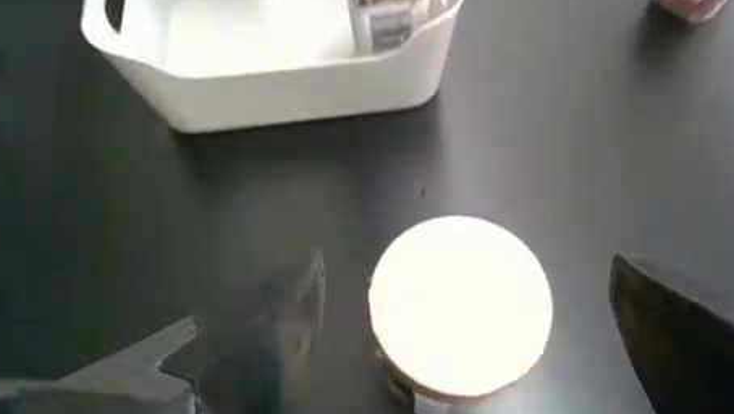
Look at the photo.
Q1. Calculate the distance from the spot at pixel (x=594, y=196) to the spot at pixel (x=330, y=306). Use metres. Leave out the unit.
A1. 0.173

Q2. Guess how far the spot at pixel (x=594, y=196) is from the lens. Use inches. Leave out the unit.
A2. 12.4

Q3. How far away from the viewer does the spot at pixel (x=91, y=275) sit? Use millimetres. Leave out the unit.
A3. 313

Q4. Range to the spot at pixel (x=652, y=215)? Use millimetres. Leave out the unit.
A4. 304

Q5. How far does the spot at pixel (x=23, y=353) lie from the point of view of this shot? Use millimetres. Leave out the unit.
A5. 295

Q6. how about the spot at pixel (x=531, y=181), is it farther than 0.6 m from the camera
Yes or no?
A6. No.

